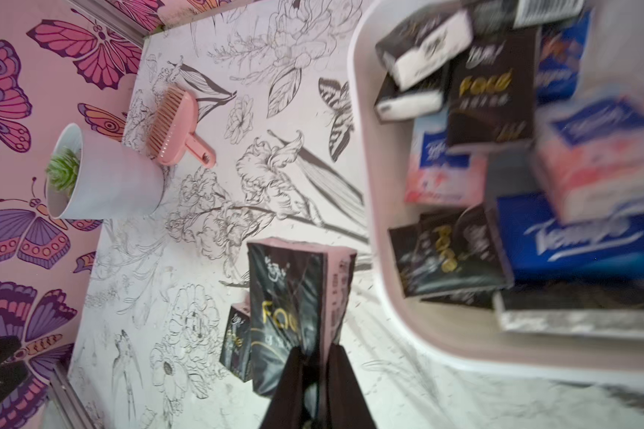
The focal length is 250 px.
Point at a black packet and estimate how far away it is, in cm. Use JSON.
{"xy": [492, 95], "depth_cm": 15.3}
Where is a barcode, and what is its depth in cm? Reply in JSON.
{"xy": [539, 16], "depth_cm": 15.1}
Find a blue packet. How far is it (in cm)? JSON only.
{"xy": [564, 39], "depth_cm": 15.4}
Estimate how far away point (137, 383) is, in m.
0.40
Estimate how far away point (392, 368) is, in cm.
21.3
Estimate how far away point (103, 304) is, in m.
0.49
